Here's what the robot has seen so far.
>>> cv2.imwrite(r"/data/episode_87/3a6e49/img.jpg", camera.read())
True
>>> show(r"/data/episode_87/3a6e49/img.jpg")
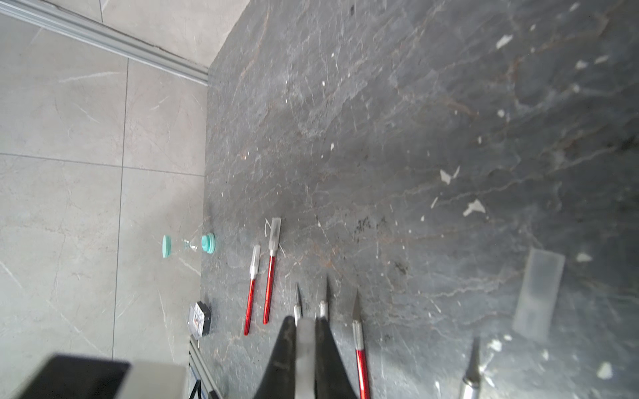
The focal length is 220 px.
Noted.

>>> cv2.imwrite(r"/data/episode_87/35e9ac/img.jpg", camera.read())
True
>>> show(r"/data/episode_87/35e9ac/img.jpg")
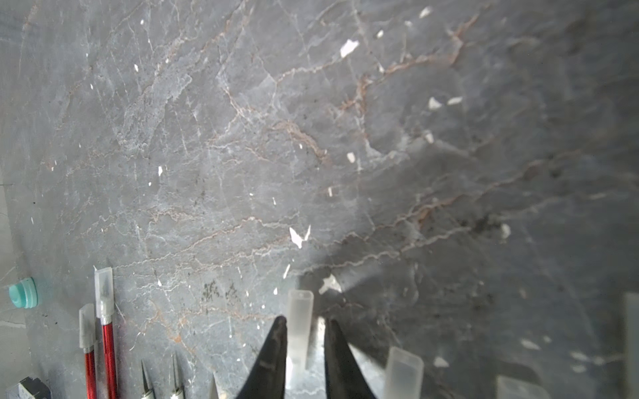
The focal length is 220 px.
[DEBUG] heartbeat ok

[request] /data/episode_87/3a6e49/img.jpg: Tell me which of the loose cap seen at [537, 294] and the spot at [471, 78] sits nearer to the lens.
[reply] The loose cap seen at [537, 294]
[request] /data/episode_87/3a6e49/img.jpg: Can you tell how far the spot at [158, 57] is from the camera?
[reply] Roughly 23.2in
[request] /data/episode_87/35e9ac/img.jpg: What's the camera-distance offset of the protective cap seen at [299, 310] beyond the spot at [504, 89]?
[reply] Roughly 1.6in
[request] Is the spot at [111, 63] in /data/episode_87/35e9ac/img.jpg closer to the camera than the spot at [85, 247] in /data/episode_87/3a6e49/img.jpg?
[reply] Yes
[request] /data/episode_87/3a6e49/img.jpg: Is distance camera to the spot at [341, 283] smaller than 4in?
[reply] No
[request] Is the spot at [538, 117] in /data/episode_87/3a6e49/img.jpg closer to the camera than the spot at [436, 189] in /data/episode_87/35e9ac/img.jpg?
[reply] No
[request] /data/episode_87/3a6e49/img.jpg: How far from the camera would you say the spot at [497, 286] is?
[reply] Roughly 5.0in
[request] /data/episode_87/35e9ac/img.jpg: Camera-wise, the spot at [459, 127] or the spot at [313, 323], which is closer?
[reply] The spot at [459, 127]
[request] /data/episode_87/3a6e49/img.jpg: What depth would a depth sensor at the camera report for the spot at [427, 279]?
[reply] Roughly 6.1in
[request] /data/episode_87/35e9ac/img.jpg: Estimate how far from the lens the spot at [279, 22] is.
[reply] Roughly 3.9in
